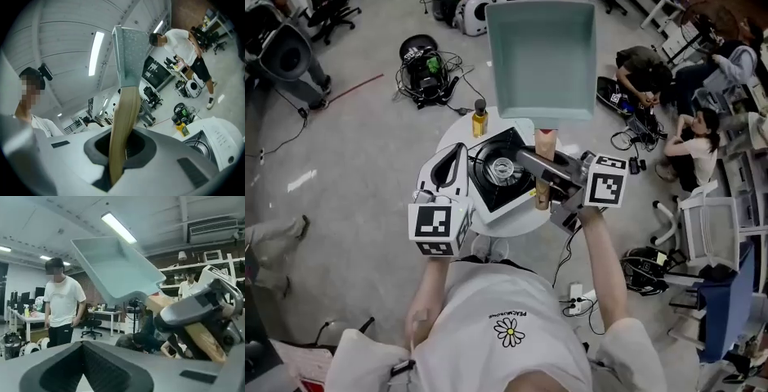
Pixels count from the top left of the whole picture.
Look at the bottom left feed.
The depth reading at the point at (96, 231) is 2.5 metres.
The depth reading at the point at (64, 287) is 1.2 metres.
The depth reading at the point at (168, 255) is 3.3 metres.
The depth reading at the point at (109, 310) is 3.8 metres.
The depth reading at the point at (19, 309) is 1.6 metres.
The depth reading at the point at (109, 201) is 1.7 metres.
